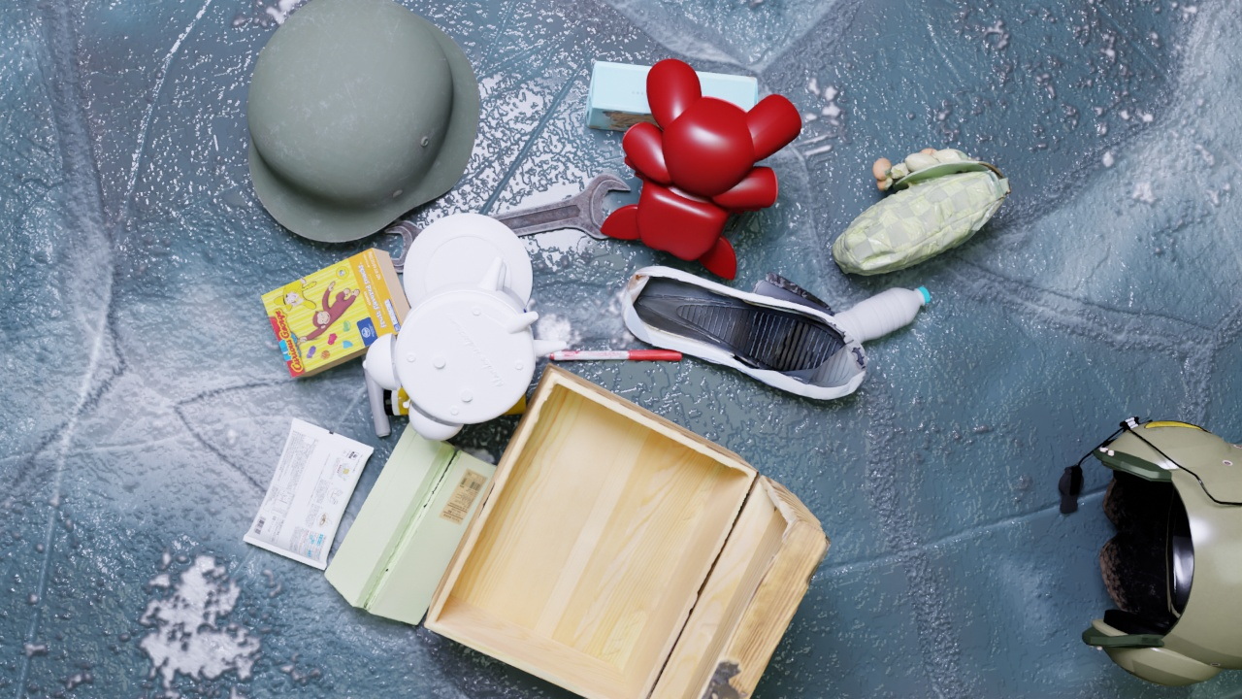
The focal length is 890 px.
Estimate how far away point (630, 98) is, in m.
0.913
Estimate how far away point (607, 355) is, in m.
0.952
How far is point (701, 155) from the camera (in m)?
0.826
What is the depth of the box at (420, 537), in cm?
92.5
